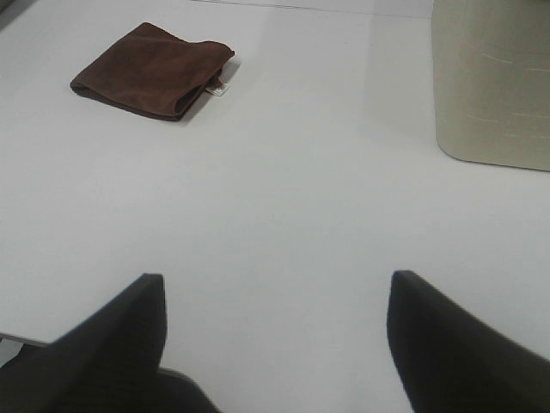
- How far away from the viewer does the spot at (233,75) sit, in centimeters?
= 58.9
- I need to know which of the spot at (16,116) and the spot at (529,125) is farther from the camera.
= spot at (16,116)
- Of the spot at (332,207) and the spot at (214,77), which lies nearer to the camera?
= spot at (332,207)
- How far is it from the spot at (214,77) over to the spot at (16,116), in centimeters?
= 24.8
